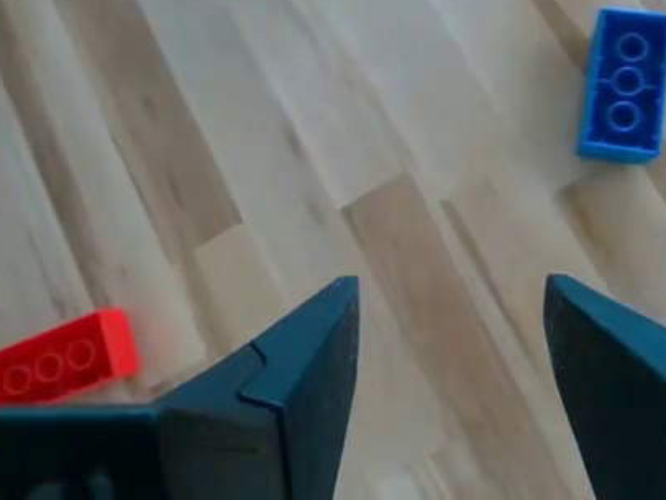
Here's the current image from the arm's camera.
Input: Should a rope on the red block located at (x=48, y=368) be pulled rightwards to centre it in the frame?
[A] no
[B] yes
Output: [B]
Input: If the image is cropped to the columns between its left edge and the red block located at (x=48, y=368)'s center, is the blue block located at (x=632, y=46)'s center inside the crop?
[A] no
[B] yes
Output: [A]
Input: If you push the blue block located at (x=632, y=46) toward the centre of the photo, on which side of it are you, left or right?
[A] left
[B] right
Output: [B]
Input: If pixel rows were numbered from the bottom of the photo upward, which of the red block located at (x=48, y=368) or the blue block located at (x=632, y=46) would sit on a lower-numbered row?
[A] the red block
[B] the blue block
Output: [A]
